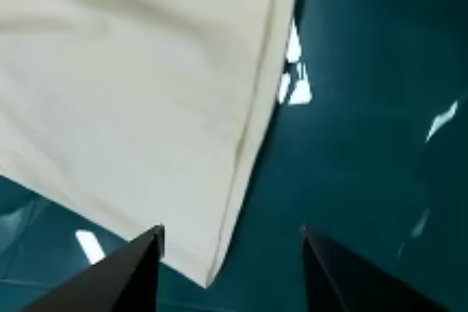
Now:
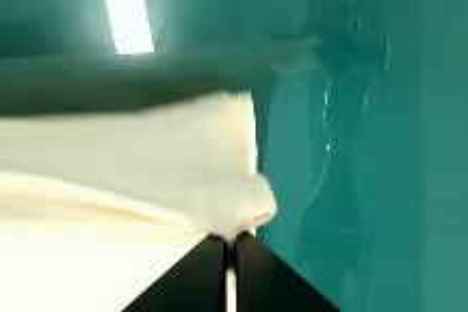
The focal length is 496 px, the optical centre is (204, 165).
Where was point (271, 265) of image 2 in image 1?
on the gripper
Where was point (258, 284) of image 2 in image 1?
on the gripper
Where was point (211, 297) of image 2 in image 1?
on the gripper
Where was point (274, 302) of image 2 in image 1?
on the gripper
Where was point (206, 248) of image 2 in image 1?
on the gripper
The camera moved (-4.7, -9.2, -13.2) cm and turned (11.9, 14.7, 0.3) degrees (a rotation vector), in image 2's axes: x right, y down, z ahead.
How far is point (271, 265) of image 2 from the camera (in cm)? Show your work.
Match in image 1: it moves with the camera, so can't triangulate
Estimated depth ~ 13.5 cm
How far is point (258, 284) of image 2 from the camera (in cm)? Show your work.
Match in image 1: it moves with the camera, so can't triangulate
Estimated depth ~ 12.4 cm
